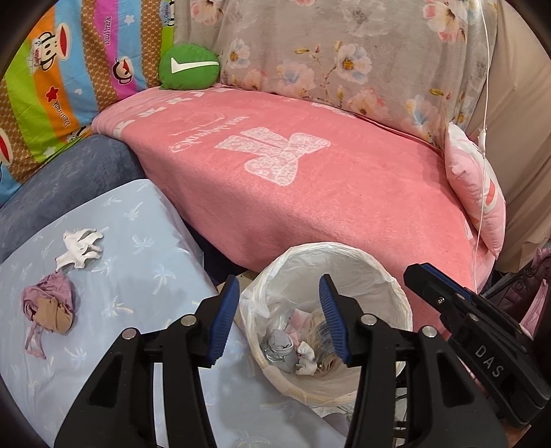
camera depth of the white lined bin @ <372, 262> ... 12.8 inches
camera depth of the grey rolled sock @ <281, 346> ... 14.5 inches
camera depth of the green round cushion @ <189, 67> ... 31.8 inches
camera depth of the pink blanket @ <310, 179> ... 16.4 inches
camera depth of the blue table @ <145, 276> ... 10.7 inches
